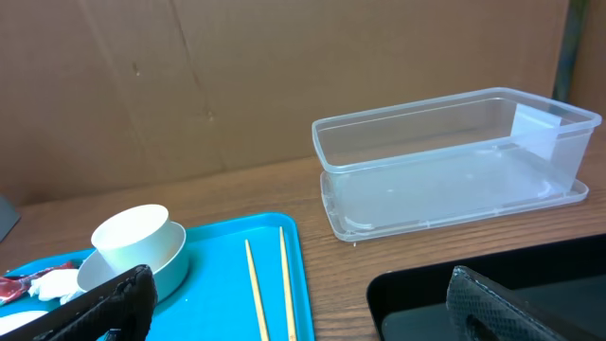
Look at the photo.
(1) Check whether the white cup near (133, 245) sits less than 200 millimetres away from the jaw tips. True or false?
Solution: False.
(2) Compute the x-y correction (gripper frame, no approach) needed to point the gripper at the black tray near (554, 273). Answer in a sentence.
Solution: Shift 229 millimetres to the right and 129 millimetres down.
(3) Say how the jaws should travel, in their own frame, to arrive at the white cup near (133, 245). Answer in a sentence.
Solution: The fingertips will meet the white cup near (133, 245) after a gripper-frame move of 167 millimetres to the left, 124 millimetres down and 172 millimetres forward.
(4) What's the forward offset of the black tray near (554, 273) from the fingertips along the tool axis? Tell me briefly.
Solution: 142 millimetres along the approach axis.
